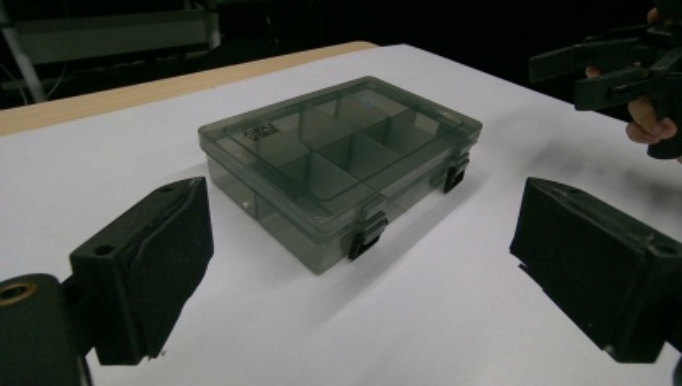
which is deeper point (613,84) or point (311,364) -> point (613,84)
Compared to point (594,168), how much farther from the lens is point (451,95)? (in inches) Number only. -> 4.2
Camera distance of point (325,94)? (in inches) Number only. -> 13.0
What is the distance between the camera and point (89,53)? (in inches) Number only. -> 55.1
